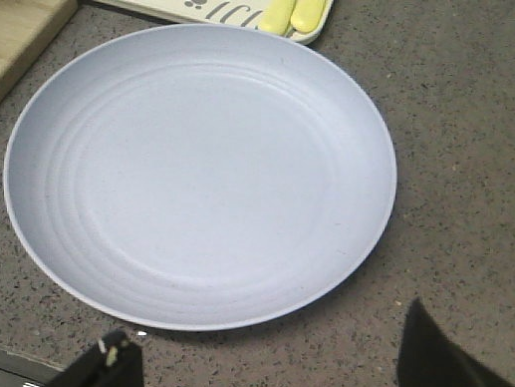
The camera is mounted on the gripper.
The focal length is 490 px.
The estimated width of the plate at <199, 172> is 22 cm.
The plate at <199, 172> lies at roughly 32 cm from the camera.
